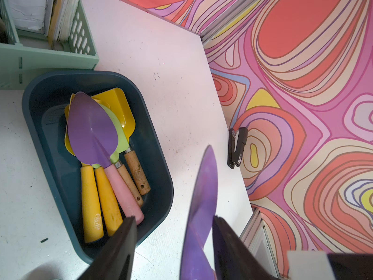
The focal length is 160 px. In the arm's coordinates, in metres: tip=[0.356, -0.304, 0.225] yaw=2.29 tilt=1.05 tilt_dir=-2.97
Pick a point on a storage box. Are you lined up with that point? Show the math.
Storage box: pixel (29, 101)
Spot straight below the gripper: (84, 212)
Offset right in the picture ≈ -0.090 m
Offset up in the picture ≈ 0.112 m
Picture right, in the arm's axes = (cos(yaw), sin(yaw)) = (cos(2.29), sin(2.29)) = (-0.659, 0.752)
Picture up, in the arm's axes = (-sin(yaw), cos(yaw)) = (-0.752, -0.659)
Move = offset right × picture right + offset up × picture up = -0.090 × (-0.659, 0.752) + 0.112 × (-0.752, -0.659) = (-0.025, -0.141) m
Goal = tip + move = (0.356, -0.304) + (-0.025, -0.141) = (0.331, -0.445) m
Length of the move = √((-0.025)² + (-0.141)²) = 0.143 m
Lined up (within 0.02 m)? 0.143 ≥ 0.02, so no
